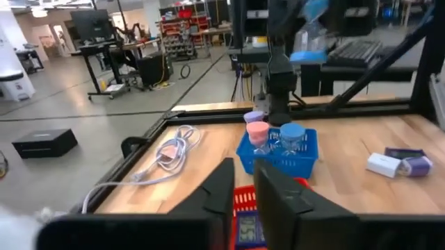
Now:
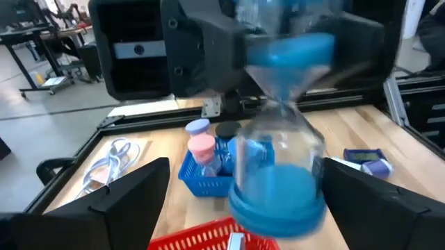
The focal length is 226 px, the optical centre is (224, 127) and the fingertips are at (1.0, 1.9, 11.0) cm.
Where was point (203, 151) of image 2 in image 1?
[258, 133]
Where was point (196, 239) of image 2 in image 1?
[251, 195]
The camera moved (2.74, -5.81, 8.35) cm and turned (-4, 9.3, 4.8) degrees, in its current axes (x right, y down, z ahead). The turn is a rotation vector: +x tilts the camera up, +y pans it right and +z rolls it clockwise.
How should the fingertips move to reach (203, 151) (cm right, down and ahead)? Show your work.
In image 1: (258, 133)
Lens distortion: small
Without the rotation = (258, 133) rotated by (4, -9.3, -4.8) degrees = (221, 116)
Parallax in y = 116 - 151 = -35 px
Pixels from centre = 116 - 127 = -11 px
Depth = (focal length · move down - pixels from centre · move ahead) / parallax = (226 · (-5.81) - (-11) · 8.35) / (-35) = (-1313.06 - (-91.85)) / (-35) = -1221.21 / (-35) = 34.9 cm
Right of the camera = (x - centre x) · depth / focal length = (203 - 224) · 34.9 / 226 = -3.2 cm
Down from the camera = (y - centre y) · depth / focal length = (151 - 127) · 34.9 / 226 = 3.7 cm
Offset = (right, down, depth) - fingertips = (-3.2, 3.7, 34.9) - (1.0, 1.9, 11.0) = (-4.2, 1.8, 23.9) cm
If I closed now, would that point be between the fingertips? no
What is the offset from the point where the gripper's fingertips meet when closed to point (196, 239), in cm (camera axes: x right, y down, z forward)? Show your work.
In image 1: (251, 195)
Lens distortion: small
Without the rotation = (251, 195) rotated by (4, -9.3, -4.8) degrees = (219, 177)
Parallax in y = 177 - 239 = -62 px
Pixels from centre = 177 - 127 = 50 px
Depth = (focal length · move down - pixels from centre · move ahead) / parallax = (226 · (-5.81) - 50 · 8.35) / (-62) = (-1313.06 - 417.5) / (-62) = -1730.56 / (-62) = 27.9 cm
Right of the camera ≈ -3.5 cm
Down from the camera ≈ 14.0 cm
Offset = (right, down, depth) - fingertips = (-3.5, 14.0, 27.9) - (1.0, 1.9, 11.0) = (-4.5, 12.1, 16.9) cm
If I closed now, would that point be between the fingertips? no
